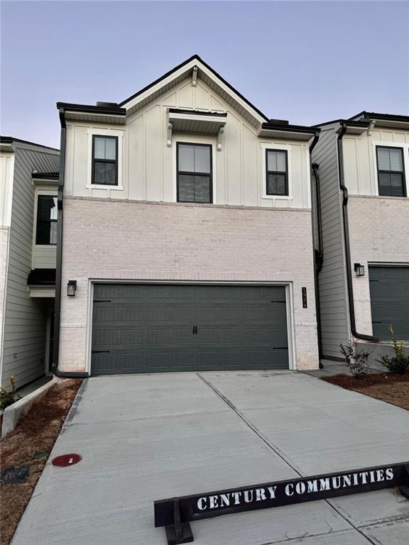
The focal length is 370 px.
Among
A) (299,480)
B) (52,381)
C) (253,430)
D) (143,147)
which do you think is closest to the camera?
(299,480)

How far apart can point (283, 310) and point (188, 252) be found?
2970 millimetres

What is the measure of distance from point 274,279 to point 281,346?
69.9 inches

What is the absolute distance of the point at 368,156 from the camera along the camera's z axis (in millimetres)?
10984

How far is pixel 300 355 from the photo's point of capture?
9594 millimetres

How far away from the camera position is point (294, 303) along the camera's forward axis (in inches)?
382

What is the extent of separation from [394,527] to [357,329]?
7.91 metres

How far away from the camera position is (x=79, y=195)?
909cm

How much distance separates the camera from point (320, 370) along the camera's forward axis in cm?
931

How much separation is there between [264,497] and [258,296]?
23.1 ft

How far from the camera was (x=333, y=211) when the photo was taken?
1106cm

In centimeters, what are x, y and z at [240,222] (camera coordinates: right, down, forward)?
(94, -132, 974)

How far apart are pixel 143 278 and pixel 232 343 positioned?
2812mm

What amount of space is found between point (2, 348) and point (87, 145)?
5.59 metres

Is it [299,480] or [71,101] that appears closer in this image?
[299,480]

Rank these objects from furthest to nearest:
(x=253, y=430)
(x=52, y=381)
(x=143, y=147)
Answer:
(x=143, y=147)
(x=52, y=381)
(x=253, y=430)

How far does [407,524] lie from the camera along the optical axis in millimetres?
2697

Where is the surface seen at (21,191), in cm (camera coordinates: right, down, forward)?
(-526, -234, 1065)

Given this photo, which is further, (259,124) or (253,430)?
(259,124)

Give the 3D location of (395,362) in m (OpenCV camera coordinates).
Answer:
(4.11, 1.95, 7.98)

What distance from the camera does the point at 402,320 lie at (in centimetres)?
1050

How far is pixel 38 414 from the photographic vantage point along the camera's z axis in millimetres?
5465

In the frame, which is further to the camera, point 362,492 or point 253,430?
point 253,430
